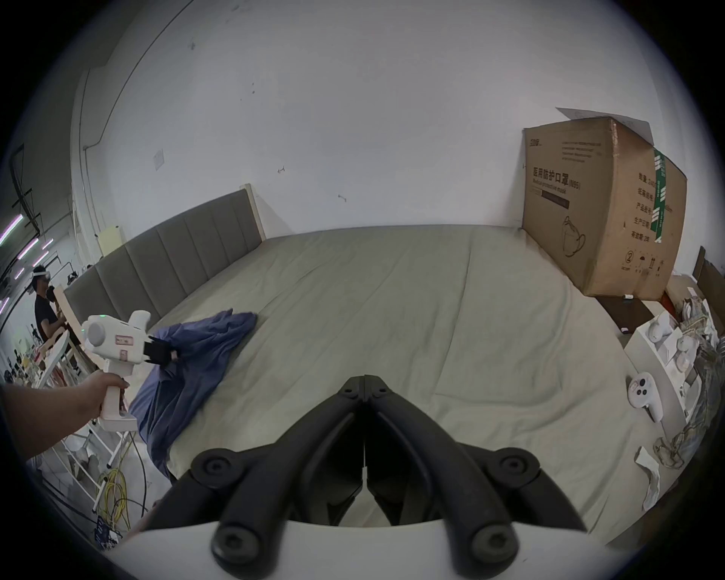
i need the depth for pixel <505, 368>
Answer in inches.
11.8 inches.

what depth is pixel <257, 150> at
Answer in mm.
983 millimetres.

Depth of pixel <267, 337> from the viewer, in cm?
46.4 centimetres.

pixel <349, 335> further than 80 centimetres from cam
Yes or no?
No.

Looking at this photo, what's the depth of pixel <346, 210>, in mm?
1081 millimetres.

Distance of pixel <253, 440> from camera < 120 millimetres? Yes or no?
No.

